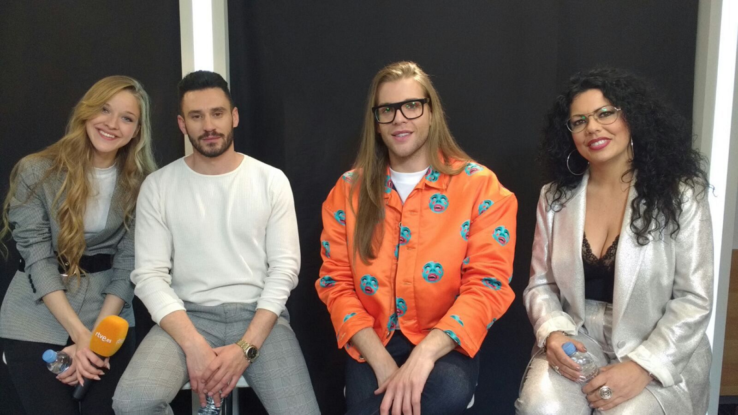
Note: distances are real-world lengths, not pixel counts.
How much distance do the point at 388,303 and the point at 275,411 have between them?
0.55 m

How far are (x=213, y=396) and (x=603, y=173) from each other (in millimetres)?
1603

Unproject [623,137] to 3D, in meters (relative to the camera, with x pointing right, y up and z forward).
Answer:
(0.88, 0.24, 1.96)

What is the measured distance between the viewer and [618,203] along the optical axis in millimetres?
1990

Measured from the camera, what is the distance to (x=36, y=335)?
2135mm

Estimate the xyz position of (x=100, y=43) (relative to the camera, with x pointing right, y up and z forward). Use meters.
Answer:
(-1.25, 0.77, 2.64)

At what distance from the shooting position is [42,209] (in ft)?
7.36

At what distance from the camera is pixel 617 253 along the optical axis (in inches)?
74.3

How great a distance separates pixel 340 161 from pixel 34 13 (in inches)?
61.8

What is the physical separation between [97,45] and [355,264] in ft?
5.43

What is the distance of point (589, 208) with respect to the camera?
2.04 meters

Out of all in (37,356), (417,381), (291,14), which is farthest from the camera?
(291,14)

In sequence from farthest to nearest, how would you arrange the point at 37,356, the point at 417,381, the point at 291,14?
the point at 291,14
the point at 37,356
the point at 417,381

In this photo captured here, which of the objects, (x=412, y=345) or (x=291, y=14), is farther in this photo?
(x=291, y=14)

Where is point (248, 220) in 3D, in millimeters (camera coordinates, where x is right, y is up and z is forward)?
(-470, -51, 2203)

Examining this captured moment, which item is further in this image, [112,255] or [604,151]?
[112,255]

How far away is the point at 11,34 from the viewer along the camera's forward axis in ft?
8.62

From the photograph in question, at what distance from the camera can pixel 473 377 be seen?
6.30 feet

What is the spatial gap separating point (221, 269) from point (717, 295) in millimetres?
2154

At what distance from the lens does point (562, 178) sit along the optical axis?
6.94 ft

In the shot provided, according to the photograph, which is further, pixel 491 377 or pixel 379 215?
pixel 491 377

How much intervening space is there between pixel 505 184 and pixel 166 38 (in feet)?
5.66

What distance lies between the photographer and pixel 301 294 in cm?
274
